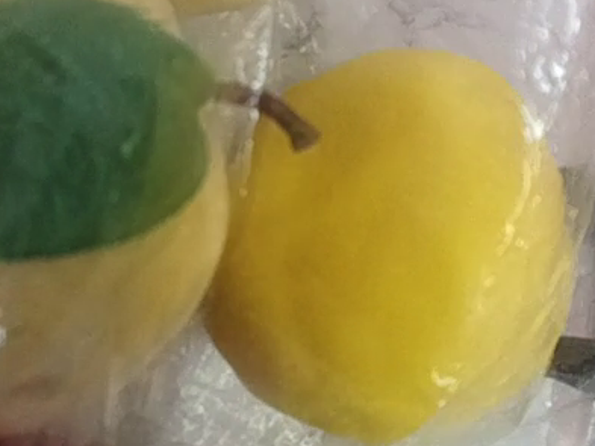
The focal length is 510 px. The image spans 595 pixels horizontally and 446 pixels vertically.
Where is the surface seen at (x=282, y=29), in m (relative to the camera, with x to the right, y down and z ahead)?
(-0.003, -0.051, 0.129)

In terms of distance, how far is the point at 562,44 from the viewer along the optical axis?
0.663 ft

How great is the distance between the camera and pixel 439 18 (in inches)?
6.22

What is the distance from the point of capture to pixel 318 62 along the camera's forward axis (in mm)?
136

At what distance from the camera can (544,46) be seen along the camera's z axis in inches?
7.63

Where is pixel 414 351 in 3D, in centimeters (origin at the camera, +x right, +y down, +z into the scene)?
(1.8, 2.0, 7.7)

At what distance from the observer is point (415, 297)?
7.7 centimetres

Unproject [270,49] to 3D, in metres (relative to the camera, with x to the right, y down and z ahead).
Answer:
(-0.007, -0.045, 0.128)

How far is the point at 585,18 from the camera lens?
216 mm

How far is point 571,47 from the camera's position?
0.680 ft

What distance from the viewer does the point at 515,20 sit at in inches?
7.18

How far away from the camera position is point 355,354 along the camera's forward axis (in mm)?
77
